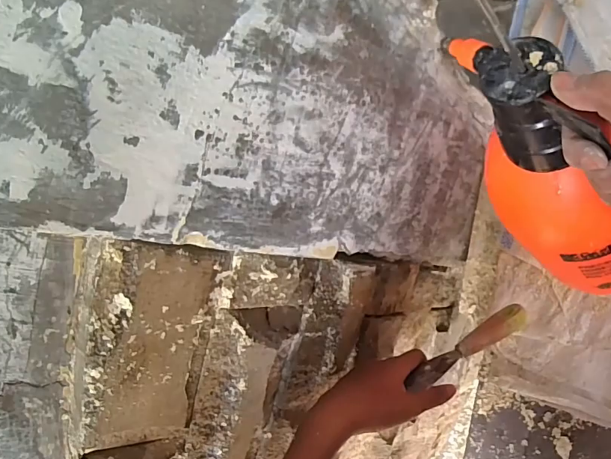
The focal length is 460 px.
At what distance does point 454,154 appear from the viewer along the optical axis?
1.544 ft

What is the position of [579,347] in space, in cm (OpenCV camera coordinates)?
(32.4, 14.4, 47.1)

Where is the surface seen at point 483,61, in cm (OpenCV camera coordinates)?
(10.2, -10.5, 25.5)

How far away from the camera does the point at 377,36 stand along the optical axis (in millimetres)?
302

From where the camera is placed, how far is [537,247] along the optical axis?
325 mm

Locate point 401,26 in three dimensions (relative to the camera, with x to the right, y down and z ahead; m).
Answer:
(0.061, -0.151, 0.315)

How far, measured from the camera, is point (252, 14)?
224 millimetres

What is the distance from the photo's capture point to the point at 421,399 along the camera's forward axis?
16.06 inches

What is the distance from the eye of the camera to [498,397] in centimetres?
52.4

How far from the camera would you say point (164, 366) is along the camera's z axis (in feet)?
0.981

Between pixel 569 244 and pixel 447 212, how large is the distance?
0.715ft

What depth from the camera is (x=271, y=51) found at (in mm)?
245

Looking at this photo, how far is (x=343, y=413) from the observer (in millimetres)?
366
